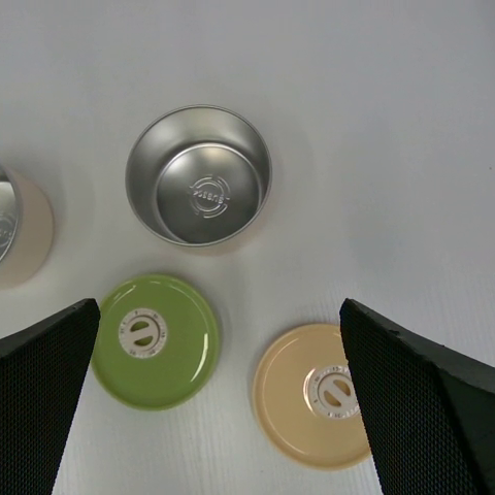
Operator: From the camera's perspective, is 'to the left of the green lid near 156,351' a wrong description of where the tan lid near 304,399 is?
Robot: yes
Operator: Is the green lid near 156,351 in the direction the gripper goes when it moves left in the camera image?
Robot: yes
